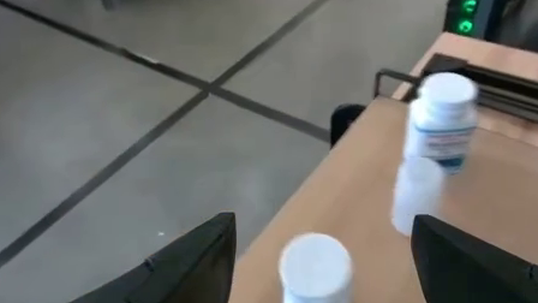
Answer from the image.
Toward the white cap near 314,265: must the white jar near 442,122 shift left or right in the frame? Left
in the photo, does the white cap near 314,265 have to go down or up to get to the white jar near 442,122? Up
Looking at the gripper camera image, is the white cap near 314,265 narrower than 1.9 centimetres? No
